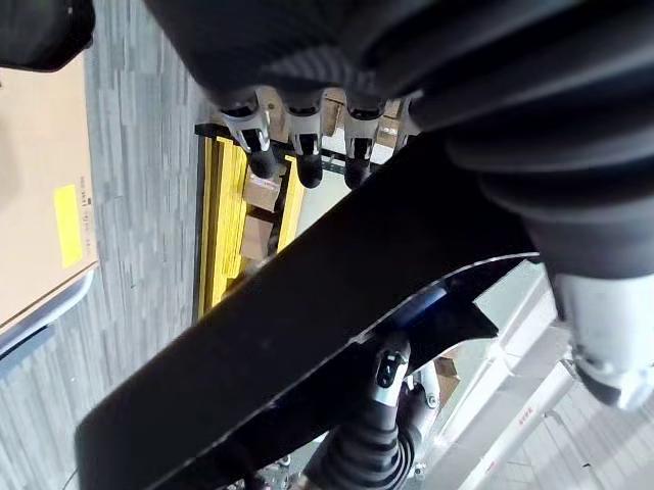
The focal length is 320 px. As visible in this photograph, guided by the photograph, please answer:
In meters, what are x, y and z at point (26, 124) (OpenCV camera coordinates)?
(-0.289, -0.132, 0.294)

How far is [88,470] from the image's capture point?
0.127 meters

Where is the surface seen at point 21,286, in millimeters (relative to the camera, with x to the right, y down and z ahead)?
(-345, 24, 349)

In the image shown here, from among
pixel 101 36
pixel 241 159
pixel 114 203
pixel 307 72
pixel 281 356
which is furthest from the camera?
pixel 241 159

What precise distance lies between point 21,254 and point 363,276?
0.416m

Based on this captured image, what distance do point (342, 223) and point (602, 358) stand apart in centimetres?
7.5

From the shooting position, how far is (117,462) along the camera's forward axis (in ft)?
0.397

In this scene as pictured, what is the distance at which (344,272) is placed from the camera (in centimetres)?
10.4

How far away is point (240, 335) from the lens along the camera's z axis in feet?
0.381

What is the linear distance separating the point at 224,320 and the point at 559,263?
4.12 inches

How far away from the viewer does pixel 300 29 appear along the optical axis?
2.32 inches

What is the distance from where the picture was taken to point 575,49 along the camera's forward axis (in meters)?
0.039

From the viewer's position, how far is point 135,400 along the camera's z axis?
124 mm

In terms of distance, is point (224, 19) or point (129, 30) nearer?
point (224, 19)

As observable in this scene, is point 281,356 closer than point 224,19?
No

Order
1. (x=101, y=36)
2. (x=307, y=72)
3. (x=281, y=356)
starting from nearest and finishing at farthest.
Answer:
1. (x=307, y=72)
2. (x=281, y=356)
3. (x=101, y=36)

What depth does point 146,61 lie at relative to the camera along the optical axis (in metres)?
1.199

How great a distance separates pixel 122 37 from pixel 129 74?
0.117m

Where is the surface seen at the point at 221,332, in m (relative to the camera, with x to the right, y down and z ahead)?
(-0.042, 0.025, 0.119)

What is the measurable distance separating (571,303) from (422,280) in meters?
0.035

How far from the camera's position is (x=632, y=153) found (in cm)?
4.4

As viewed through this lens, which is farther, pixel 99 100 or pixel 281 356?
pixel 99 100

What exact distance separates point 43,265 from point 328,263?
43.1 cm
